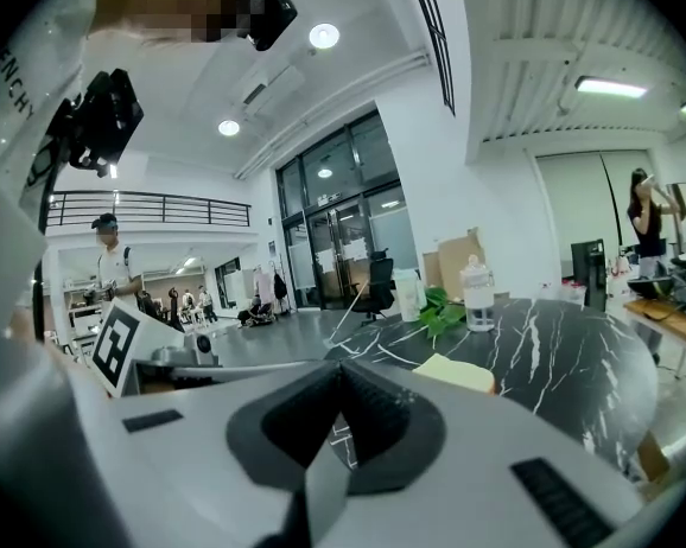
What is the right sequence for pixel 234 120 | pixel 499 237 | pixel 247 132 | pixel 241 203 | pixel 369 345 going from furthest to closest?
pixel 241 203 → pixel 247 132 → pixel 234 120 → pixel 499 237 → pixel 369 345

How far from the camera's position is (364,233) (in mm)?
3831

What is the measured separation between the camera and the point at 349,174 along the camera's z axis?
12.660ft

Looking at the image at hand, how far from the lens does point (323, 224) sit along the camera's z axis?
4.330 meters

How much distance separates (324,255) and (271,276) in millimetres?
1435

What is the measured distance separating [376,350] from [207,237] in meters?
5.211

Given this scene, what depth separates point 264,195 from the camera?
479.0cm

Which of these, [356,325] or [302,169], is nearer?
[356,325]

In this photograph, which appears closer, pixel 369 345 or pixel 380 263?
pixel 369 345

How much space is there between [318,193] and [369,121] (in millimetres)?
2153

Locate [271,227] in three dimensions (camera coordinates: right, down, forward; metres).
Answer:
(-1.997, -1.307, 4.714)

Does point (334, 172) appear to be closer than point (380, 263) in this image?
No

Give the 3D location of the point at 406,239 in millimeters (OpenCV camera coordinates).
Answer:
(1248, -686, 3396)

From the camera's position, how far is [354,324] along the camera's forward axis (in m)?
2.860

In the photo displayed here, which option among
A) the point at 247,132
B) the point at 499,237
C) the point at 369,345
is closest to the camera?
the point at 369,345

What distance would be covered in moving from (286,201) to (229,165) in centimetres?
241.9

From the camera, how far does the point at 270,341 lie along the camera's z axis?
2.670 meters

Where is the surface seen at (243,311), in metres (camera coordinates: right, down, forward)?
(-2.372, 0.903, 3.941)

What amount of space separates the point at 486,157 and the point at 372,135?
7.951 feet

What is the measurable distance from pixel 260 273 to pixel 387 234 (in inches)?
122.21

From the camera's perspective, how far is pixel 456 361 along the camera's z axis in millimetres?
322

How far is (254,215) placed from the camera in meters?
5.041

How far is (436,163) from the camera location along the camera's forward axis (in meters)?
2.643
